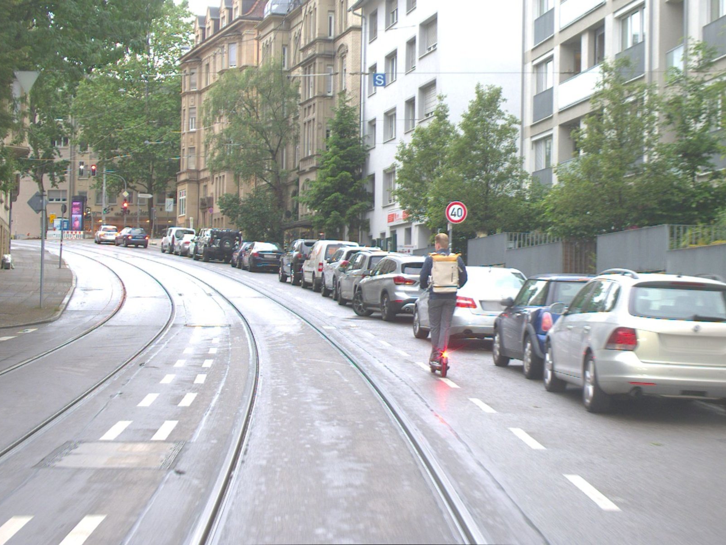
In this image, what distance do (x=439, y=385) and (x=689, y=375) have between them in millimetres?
4494

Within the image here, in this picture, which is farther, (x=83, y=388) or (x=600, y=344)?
(x=83, y=388)

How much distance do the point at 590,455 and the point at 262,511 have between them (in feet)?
13.2

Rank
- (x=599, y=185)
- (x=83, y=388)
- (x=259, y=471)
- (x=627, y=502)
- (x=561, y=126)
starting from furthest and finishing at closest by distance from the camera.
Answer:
(x=561, y=126)
(x=599, y=185)
(x=83, y=388)
(x=259, y=471)
(x=627, y=502)

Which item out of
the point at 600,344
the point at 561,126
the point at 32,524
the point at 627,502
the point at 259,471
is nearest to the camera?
the point at 32,524

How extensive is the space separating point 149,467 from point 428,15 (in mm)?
63030

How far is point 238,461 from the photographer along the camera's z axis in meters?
11.6

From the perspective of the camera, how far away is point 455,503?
9736 mm

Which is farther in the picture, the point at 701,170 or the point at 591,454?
the point at 701,170

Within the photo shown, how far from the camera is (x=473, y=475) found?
36.1 feet

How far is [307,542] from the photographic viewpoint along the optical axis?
832 cm

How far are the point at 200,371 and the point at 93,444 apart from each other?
838 cm

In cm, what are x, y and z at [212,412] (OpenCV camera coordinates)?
(-147, 135, 1520)

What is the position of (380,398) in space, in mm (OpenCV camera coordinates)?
(194, 1384, 17232)

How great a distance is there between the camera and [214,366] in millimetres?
22115

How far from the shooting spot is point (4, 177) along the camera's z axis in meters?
54.4

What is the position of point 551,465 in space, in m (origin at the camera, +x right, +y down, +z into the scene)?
(1.42, 1.44, 11.69)

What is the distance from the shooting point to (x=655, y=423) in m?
15.4

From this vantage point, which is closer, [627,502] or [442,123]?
[627,502]

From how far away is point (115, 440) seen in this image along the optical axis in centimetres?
1267

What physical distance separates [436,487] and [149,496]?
194cm

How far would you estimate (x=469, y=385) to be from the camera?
19281 millimetres

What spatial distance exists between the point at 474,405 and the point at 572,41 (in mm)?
39265
